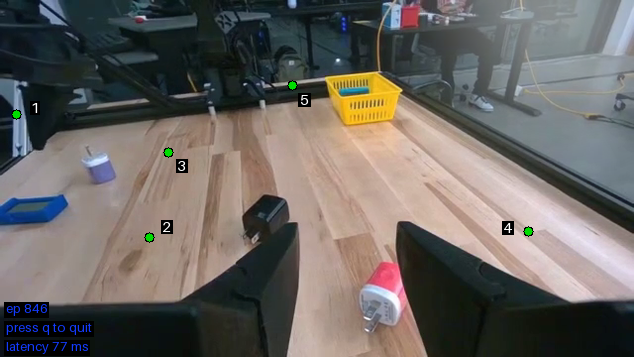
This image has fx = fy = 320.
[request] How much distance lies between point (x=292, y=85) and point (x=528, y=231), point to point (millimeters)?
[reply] about 630 millimetres
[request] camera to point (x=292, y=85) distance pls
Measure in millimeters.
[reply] about 801 millimetres
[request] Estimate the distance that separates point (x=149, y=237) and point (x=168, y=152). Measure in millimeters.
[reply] about 245 millimetres
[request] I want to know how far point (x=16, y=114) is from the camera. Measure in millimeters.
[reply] about 587 millimetres
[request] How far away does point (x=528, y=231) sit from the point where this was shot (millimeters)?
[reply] about 314 millimetres
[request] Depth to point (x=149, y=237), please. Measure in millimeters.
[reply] about 346 millimetres
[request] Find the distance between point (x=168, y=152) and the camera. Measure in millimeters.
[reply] about 551 millimetres
